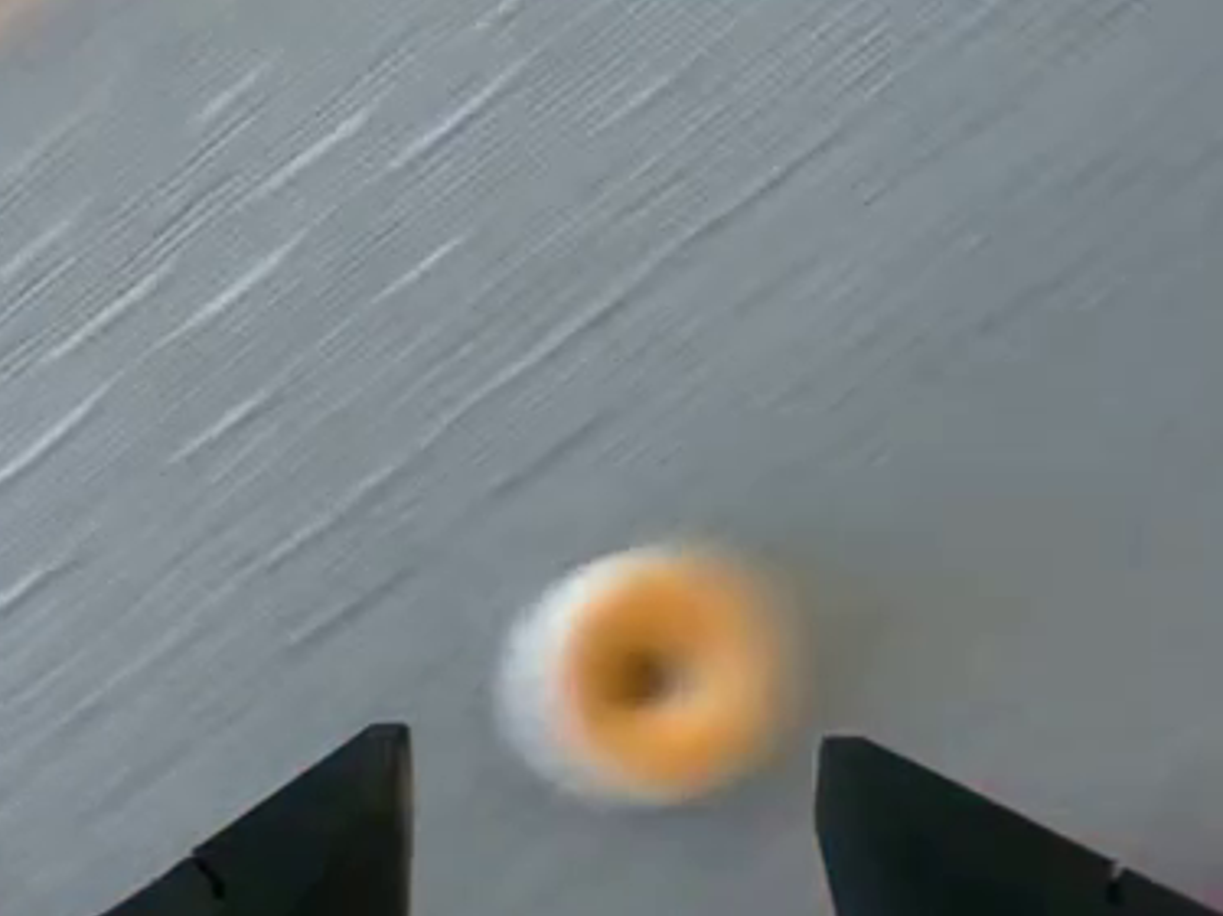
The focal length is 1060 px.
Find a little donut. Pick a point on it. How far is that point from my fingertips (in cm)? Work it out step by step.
Where the fingertips would meet: at (632, 778), depth ≈ 11.0 cm
Little donut: at (644, 660), depth ≈ 23.6 cm
Ahead = object depth - fingertip depth = 23.6 - 11.0 = 12.6 cm
Right of the fingertips ≈ 1.4 cm
Down from the fingertips ≈ -0.4 cm
Straight-line distance = sqrt(ahead^2 + right^2 + down^2) = sqrt(12.6^2 + 1.4^2 + (-0.4)^2) = 12.7 cm
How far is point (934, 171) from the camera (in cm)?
24.7
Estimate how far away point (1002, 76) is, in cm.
24.7
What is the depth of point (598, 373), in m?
0.248
